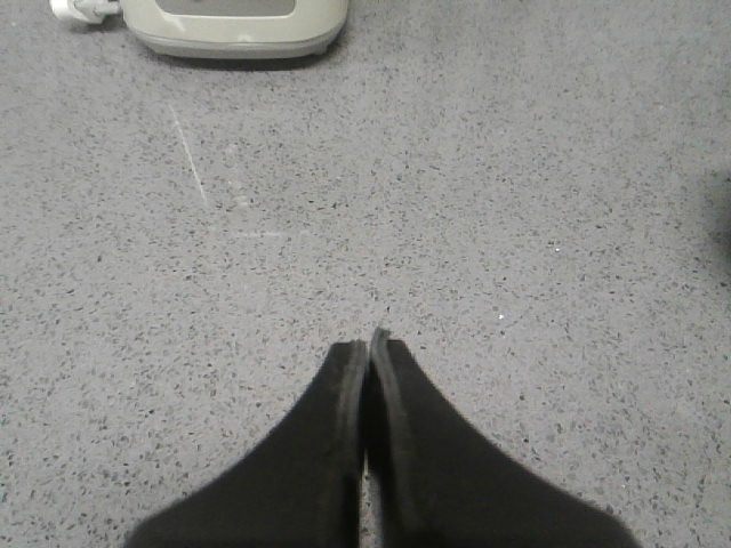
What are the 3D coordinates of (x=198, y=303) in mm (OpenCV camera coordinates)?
(-84, 27, 280)

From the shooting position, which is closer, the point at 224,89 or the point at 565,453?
the point at 565,453

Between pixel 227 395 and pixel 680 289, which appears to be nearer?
pixel 227 395

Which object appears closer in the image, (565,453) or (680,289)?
(565,453)

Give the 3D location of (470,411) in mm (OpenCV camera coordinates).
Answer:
(46, 73, 252)

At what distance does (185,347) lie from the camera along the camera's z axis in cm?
26.5

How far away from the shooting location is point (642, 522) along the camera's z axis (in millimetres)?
228

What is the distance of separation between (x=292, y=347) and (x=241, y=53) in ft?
0.680

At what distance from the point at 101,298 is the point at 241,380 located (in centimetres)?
8.5

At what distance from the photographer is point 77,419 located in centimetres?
24.4

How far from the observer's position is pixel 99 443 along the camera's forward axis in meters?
0.239

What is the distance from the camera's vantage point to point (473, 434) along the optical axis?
3.16 inches

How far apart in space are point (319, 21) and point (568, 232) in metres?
0.204

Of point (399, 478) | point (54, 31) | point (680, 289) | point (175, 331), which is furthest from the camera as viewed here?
point (54, 31)

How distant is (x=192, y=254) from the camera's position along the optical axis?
297 millimetres

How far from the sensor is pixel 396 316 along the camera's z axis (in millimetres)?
279

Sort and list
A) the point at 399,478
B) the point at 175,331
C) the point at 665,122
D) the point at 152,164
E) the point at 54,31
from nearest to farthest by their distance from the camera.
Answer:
the point at 399,478 → the point at 175,331 → the point at 152,164 → the point at 665,122 → the point at 54,31

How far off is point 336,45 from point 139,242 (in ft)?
0.677

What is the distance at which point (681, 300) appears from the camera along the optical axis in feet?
0.953

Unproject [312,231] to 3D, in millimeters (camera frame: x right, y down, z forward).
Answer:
(-30, -10, 309)

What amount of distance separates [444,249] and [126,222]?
0.574 ft

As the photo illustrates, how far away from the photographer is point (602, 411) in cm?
25.5

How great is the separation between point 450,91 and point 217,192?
0.172 metres
